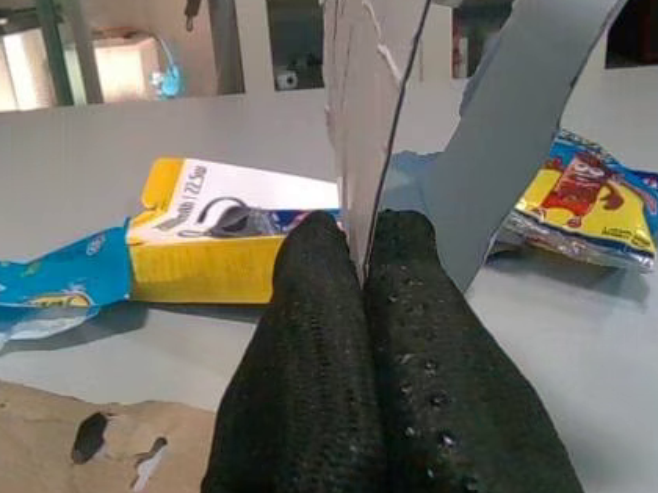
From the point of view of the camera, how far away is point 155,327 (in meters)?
0.30

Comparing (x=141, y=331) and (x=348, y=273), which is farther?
(x=141, y=331)

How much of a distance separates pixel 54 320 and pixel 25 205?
215mm

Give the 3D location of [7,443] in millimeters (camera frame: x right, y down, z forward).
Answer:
(-115, 71, 227)

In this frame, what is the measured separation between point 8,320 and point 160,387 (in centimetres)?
9.3

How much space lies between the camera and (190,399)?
0.26 m

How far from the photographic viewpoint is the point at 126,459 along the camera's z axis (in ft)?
0.72

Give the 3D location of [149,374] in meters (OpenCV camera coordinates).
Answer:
(-0.077, 0.055, 0.273)

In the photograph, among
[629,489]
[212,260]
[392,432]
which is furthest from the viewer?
[212,260]

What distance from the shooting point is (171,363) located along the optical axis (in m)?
0.28

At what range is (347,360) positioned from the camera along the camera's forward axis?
0.212 feet

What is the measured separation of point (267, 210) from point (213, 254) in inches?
2.73

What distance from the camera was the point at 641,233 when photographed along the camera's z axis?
29.6 cm

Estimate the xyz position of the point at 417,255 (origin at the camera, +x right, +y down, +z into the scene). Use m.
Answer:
(0.011, 0.001, 0.081)

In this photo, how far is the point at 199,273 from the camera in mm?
296

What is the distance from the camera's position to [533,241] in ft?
1.04

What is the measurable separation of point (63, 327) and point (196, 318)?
61 mm

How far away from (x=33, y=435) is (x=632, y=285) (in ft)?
0.90

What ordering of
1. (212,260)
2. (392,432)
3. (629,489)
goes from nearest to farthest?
(392,432), (629,489), (212,260)

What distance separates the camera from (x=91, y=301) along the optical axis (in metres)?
0.29

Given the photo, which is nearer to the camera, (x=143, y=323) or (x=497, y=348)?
(x=497, y=348)

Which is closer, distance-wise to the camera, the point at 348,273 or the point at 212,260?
the point at 348,273

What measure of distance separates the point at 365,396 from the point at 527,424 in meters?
0.02
